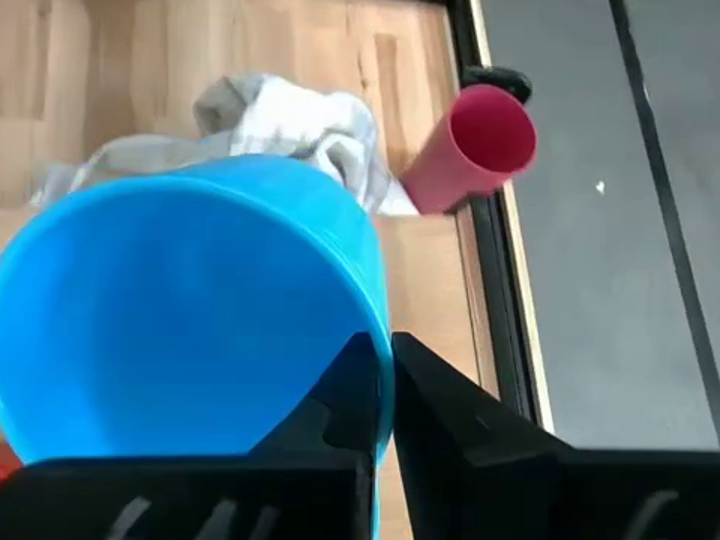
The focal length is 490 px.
farther item, the point at [498, 447] vs the point at [113, 98]: the point at [113, 98]
the point at [282, 42] depth from viewpoint: 49.3 centimetres
the point at [621, 159] depth value: 184.7 centimetres
the point at [348, 390] distance to camera: 7.6 centimetres
depth order the point at [63, 236] vs the point at [534, 63] - farther: the point at [534, 63]
